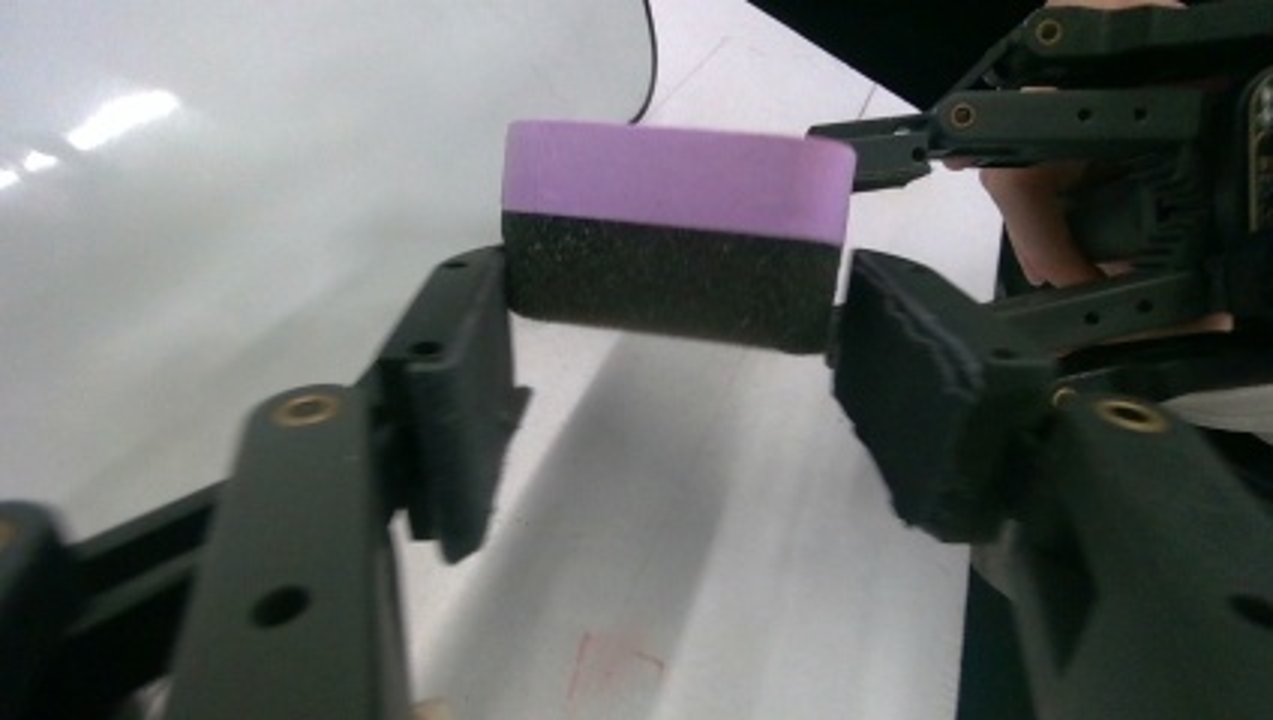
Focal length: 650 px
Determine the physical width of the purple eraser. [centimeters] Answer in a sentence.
The width of the purple eraser is 1.5 cm.
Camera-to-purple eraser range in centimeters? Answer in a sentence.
The distance from the camera to the purple eraser is 10.1 cm.
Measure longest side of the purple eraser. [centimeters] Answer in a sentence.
In the real world, the longest dimension of the purple eraser is about 5.5 cm.
